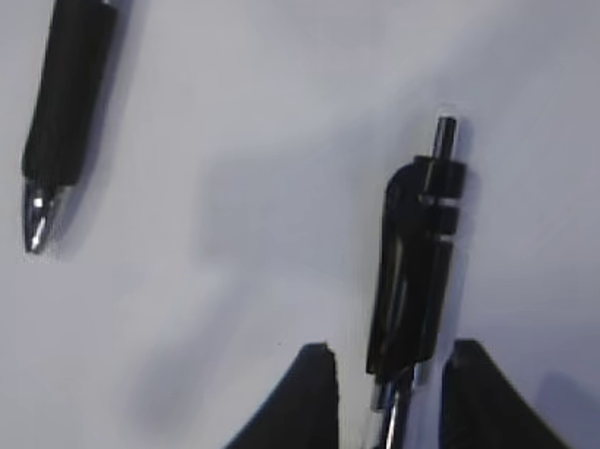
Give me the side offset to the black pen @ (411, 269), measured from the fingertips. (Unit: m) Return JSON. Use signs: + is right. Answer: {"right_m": 0.006}
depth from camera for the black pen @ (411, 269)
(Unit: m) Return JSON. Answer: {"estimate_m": 0.150}
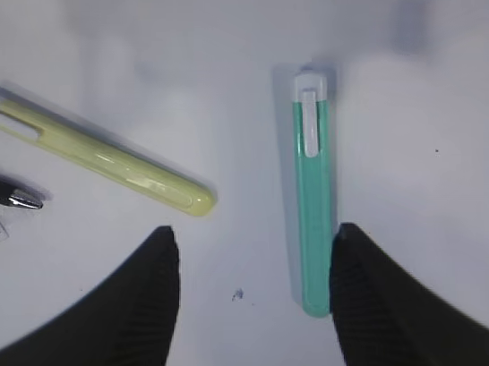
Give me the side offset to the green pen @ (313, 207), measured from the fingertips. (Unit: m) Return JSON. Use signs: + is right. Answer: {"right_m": 0.030}
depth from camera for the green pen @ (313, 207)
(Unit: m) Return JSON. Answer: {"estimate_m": 0.205}
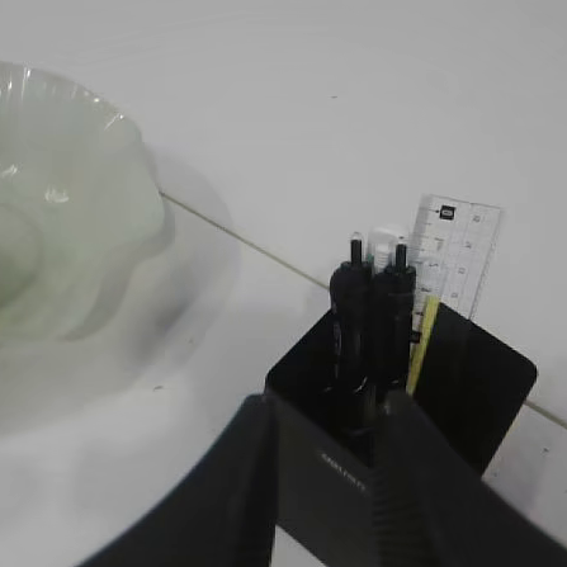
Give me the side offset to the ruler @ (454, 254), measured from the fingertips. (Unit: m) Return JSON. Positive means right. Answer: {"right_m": 0.050}
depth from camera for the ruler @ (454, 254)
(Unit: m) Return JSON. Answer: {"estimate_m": 0.228}
